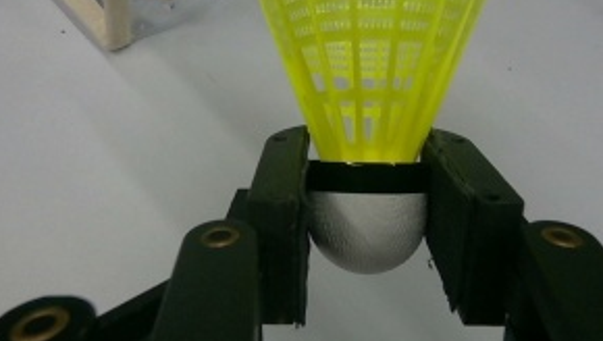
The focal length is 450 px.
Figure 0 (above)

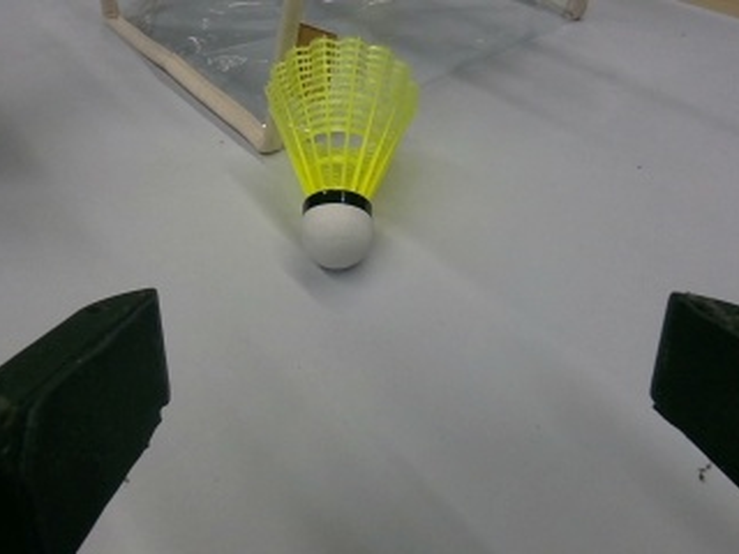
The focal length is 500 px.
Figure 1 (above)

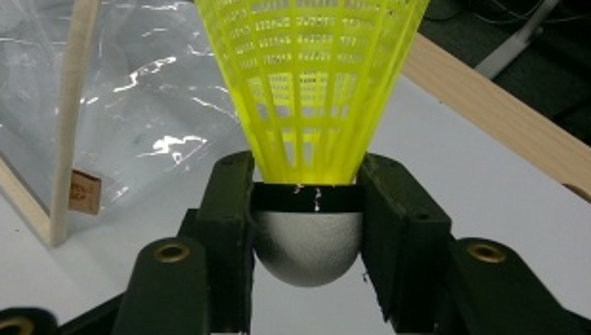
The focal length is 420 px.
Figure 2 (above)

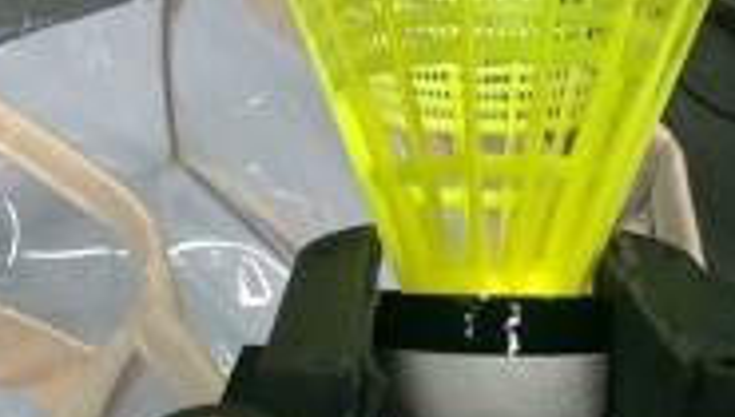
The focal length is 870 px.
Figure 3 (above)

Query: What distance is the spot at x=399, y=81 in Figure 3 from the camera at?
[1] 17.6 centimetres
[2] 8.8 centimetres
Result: [2]
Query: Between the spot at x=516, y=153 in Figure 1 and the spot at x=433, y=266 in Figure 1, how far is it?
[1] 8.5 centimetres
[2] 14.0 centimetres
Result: [1]
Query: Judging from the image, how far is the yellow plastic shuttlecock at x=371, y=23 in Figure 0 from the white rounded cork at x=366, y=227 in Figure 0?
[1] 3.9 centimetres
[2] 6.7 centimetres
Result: [1]
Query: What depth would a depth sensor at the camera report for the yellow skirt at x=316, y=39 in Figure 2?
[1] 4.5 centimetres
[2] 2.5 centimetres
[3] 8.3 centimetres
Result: [3]
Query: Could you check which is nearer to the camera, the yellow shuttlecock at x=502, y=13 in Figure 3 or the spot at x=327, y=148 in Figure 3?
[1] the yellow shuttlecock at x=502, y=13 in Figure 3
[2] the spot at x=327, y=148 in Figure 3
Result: [1]
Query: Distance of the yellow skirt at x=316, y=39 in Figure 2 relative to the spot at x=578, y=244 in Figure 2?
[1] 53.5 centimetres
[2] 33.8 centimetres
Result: [2]
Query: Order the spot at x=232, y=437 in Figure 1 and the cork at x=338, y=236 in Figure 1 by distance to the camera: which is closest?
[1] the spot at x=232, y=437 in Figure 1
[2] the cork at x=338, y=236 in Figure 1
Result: [1]
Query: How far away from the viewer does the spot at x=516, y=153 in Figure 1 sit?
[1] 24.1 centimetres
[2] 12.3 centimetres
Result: [1]
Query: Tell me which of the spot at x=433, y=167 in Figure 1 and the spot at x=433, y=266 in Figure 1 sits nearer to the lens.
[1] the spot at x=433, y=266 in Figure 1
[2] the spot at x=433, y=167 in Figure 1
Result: [1]
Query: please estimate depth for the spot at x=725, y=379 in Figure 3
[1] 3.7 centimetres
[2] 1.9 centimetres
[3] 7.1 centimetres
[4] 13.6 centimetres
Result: [3]
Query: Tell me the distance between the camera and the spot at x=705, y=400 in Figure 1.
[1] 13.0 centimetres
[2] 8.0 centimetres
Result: [2]
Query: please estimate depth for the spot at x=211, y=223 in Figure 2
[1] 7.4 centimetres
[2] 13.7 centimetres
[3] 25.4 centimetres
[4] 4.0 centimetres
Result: [1]
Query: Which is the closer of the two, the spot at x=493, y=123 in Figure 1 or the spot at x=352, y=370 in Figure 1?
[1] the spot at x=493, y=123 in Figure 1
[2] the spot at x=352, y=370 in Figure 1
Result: [2]
